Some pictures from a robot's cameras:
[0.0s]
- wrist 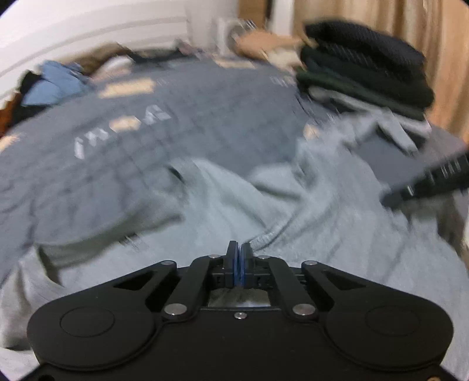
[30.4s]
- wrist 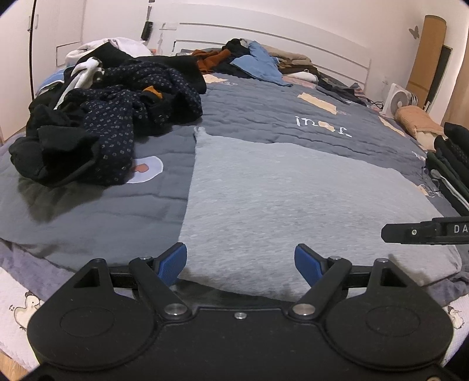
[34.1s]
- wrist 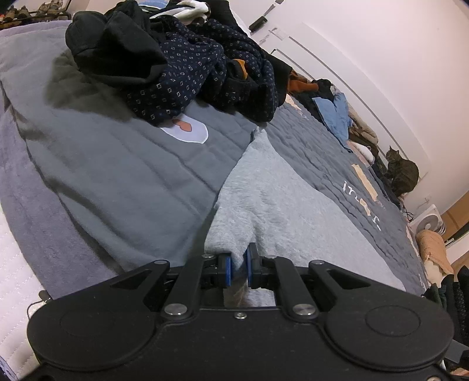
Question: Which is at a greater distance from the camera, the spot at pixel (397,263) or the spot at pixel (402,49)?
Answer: The spot at pixel (402,49)

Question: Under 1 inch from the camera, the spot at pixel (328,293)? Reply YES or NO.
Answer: NO

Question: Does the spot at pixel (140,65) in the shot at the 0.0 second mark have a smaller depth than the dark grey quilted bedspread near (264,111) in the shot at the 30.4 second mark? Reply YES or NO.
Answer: NO

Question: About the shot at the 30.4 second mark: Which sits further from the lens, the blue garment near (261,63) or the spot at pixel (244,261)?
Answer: The blue garment near (261,63)

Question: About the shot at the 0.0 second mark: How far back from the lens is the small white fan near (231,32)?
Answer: 56.6 inches

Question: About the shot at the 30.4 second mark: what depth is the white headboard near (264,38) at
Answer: 57.7 inches

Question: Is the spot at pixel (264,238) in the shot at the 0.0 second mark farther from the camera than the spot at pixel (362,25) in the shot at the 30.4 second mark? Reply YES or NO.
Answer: NO

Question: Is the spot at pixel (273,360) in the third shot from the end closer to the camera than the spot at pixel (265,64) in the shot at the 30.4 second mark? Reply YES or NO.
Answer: YES

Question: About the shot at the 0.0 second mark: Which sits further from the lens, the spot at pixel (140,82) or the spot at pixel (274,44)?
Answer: The spot at pixel (274,44)

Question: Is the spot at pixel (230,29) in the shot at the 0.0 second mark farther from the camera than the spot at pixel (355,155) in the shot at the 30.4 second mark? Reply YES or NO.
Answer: YES

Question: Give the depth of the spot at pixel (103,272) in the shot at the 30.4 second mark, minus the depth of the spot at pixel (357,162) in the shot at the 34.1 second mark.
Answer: -38.1 inches

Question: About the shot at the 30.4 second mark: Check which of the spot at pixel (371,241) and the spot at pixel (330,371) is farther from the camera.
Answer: The spot at pixel (371,241)

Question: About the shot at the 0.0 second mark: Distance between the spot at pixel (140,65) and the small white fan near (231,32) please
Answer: 34.8 inches

